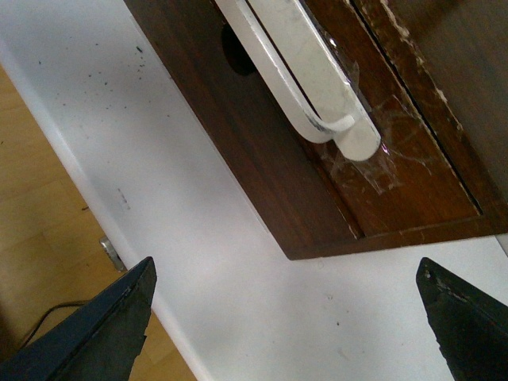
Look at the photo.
Up or down, in the image from the gripper's camera, to point the fingers at the handle @ (302, 71)?
Up
Is the handle @ (302, 71) to your left, gripper-wise? Answer yes or no.
No
How far is the handle @ (302, 71) in front of your fingers, counting only the gripper's forward direction?
Roughly 12.6 cm
